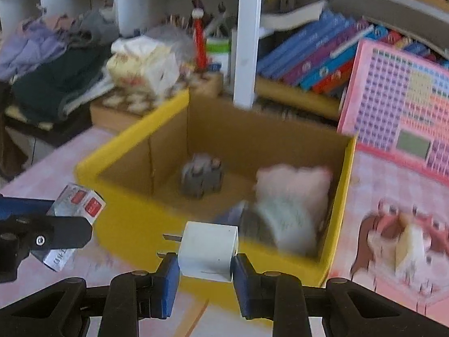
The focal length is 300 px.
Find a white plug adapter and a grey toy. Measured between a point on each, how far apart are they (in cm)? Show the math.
White plug adapter: at (209, 249), depth ≈ 13.9 cm
Grey toy: at (202, 176), depth ≈ 40.0 cm
Difference across the image ≈ 4.4 cm
Depth difference = 40.0 - 13.9 = 26.1 cm
Distance = √(difference across the image² + depth difference²) = √(4.4² + 26.1²) = 26.5 cm
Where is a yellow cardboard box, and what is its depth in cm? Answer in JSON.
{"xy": [129, 219], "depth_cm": 27.1}
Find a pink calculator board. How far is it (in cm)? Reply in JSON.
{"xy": [417, 113], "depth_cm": 46.1}
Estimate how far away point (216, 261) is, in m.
0.136
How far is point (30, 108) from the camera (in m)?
0.555
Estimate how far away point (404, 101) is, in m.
0.469
